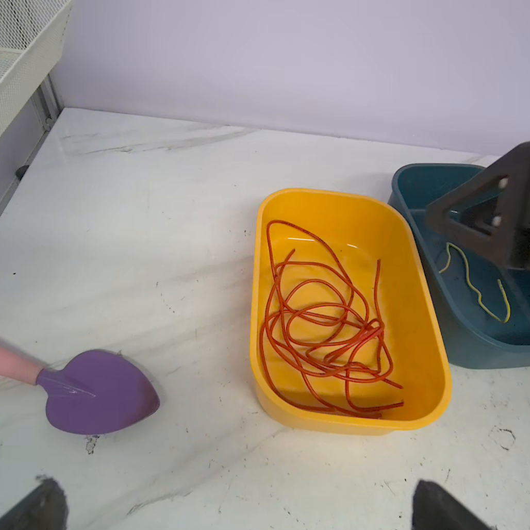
[request] To centre the yellow bin @ [360, 224] in a zoomed-in view, which direction should the view window pan, left or right?
[reply] Right.
[request] If x were measured rightward from the left edge, which of the yellow bin @ [360, 224] and the image centre would have the higher x, the object or the centre?
[reply] The object.
